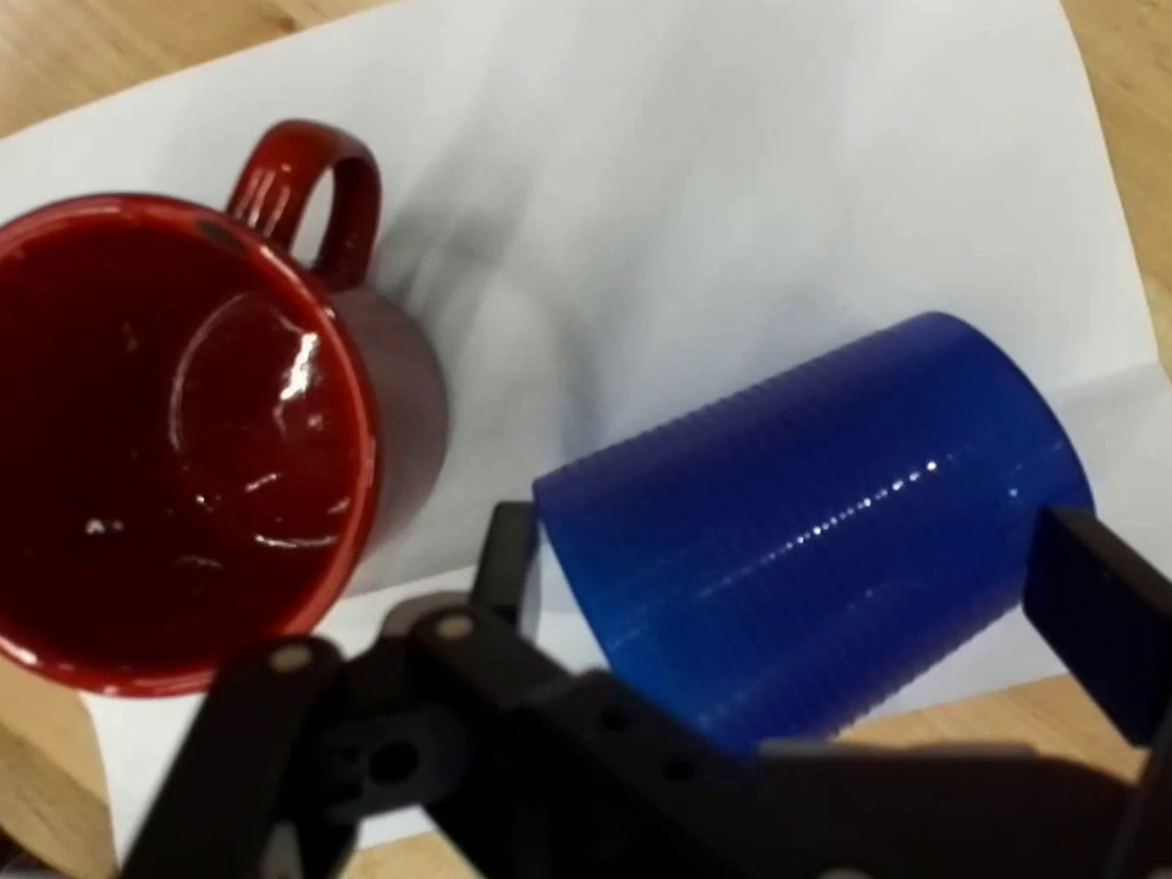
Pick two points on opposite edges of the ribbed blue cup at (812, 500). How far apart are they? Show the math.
Real size: about 6.4 cm
Edge pixels: (762, 382), (895, 690)
Apparent size = sqrt((895 - 762)^2 + (690 - 382)^2) = 335 px
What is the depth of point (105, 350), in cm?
20.5
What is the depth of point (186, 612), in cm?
18.5
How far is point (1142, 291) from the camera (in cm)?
22.6
